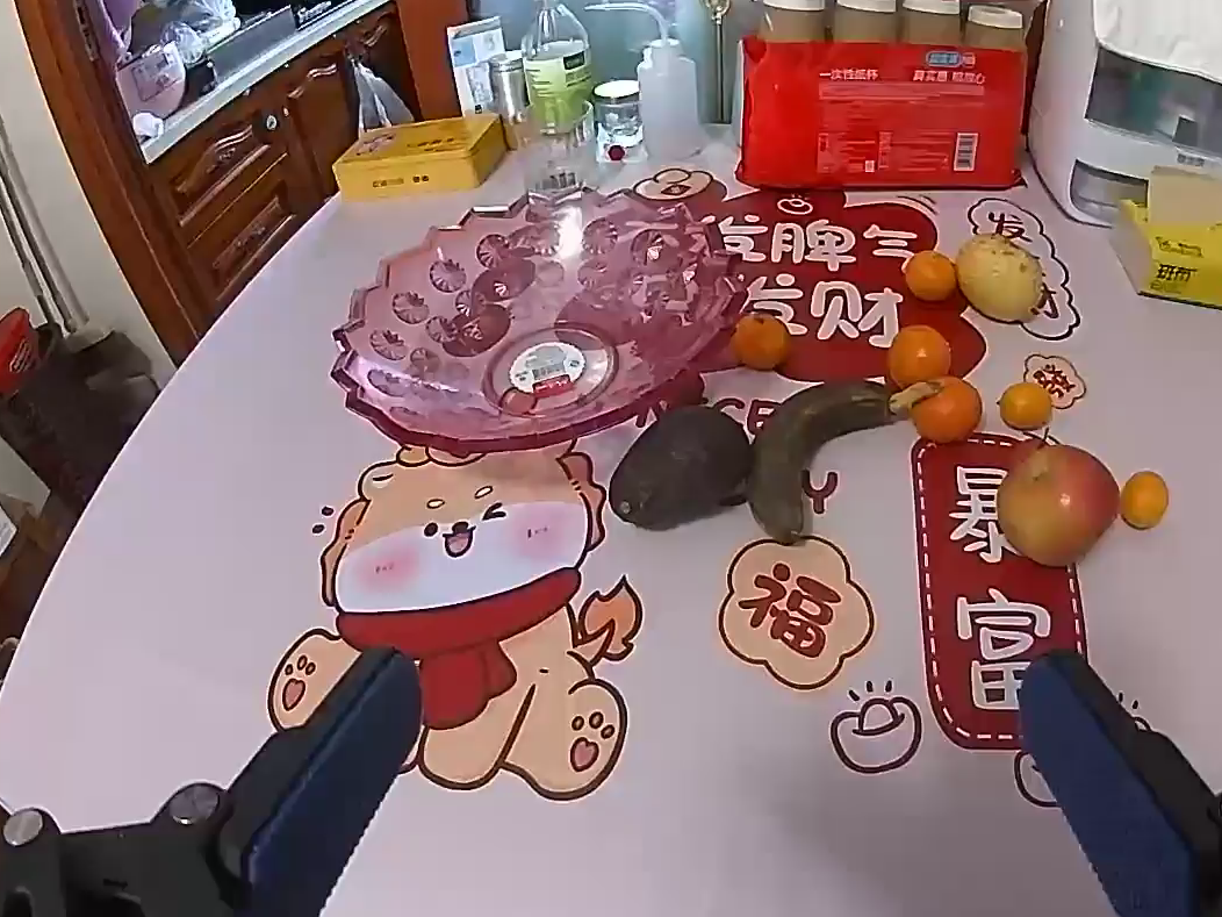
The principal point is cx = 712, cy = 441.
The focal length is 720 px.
Camera-frame coordinates of the dark avocado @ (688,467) (x right, y down, z forward), in cm?
Answer: -1.3, 0.9, 38.0
Give me the signed offset of the red apple from the camera along each of the axes x right, y down, z forward, in cm.
Answer: 18.2, 2.3, 34.9
